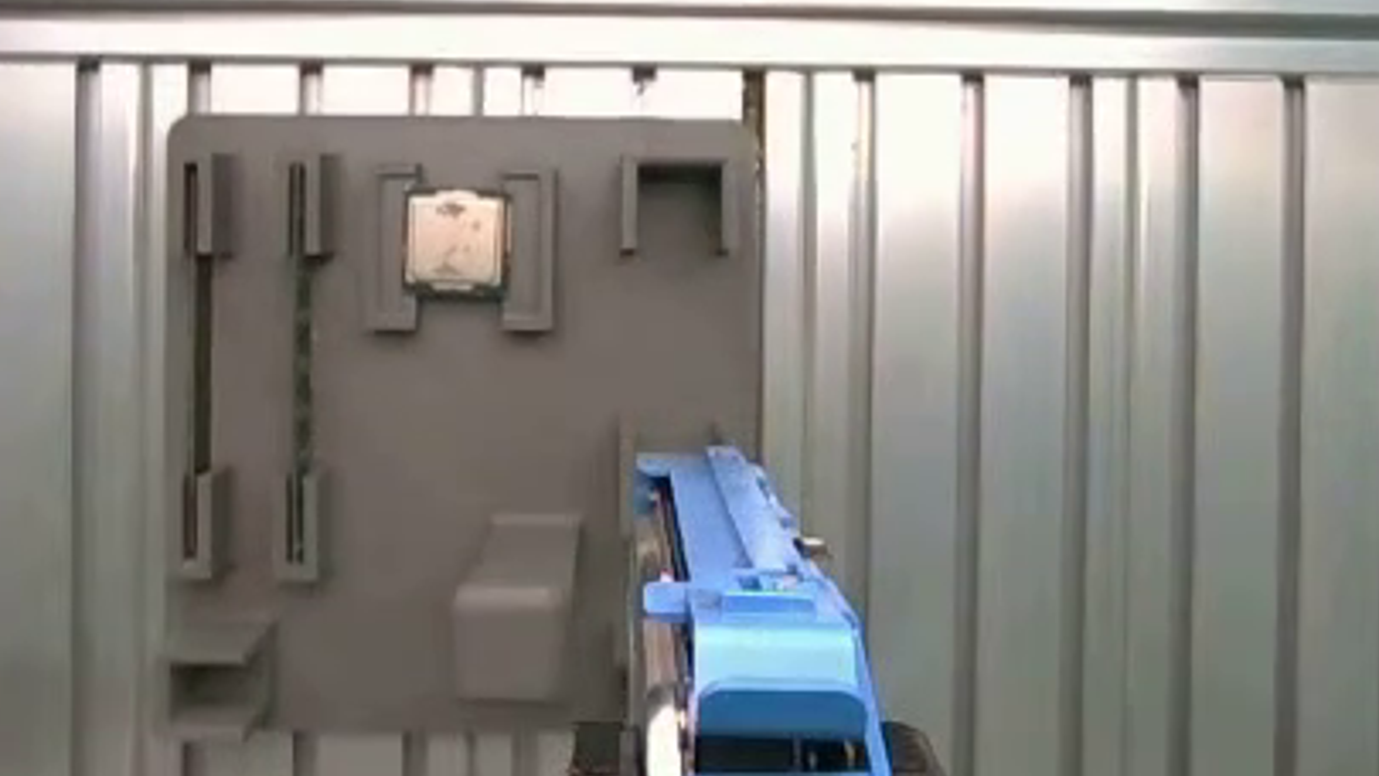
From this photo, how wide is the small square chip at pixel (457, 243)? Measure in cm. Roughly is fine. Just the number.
3

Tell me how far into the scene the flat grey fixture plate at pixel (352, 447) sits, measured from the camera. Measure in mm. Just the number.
476

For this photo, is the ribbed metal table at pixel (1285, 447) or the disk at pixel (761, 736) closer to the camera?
disk

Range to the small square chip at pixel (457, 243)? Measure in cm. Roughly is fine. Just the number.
47

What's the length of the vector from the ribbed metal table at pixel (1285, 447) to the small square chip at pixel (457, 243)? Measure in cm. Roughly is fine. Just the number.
31

